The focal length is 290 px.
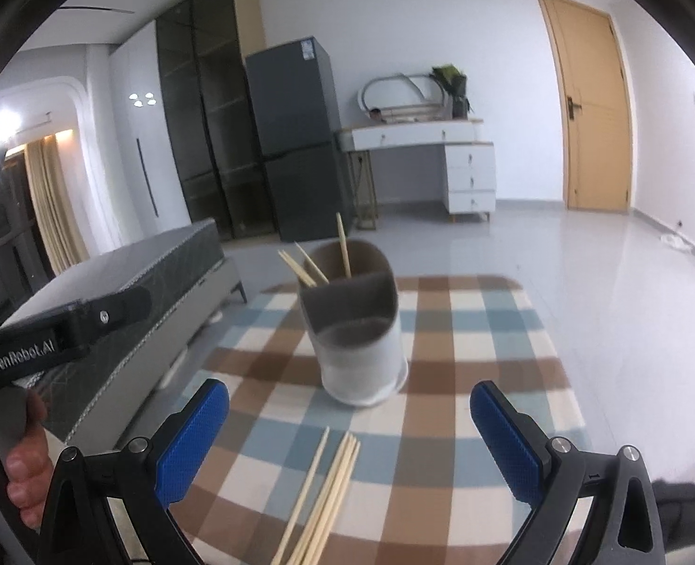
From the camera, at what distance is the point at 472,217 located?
6.580 feet

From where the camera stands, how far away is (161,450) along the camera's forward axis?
60 millimetres

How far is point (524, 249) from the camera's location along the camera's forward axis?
1440mm

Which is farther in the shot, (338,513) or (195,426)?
(338,513)

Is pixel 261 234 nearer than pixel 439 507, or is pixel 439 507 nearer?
pixel 439 507

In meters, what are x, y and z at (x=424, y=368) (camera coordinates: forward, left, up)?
(0.386, -0.109, -0.120)

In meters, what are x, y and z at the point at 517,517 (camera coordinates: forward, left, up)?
(0.173, -0.164, -0.223)

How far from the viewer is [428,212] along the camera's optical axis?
2223 millimetres

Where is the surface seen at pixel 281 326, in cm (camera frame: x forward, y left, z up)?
(53.8, 12.6, -8.3)

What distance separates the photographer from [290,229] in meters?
2.01

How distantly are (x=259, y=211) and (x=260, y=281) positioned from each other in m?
0.75

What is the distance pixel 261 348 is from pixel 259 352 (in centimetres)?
1.2

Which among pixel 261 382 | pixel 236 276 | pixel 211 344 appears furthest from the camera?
pixel 236 276

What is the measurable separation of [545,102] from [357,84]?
1.58m

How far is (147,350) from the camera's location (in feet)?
2.46

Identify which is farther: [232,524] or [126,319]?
[232,524]

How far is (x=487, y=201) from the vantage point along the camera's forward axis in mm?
1773

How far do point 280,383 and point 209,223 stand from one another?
1.00 meters

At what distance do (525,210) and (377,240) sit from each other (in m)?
1.35

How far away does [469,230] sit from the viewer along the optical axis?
70.59 inches

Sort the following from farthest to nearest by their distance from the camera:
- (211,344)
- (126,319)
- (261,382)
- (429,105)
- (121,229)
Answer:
(121,229), (429,105), (211,344), (261,382), (126,319)

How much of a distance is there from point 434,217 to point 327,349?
201.6cm

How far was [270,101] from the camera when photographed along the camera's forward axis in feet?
5.15
